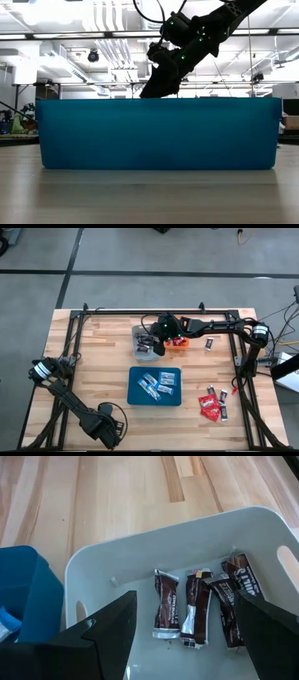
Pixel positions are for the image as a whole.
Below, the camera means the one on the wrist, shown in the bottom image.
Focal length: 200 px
How far must the fingertips go to be at the grey tray at pixel <297, 580>? [centimeters]
13.2
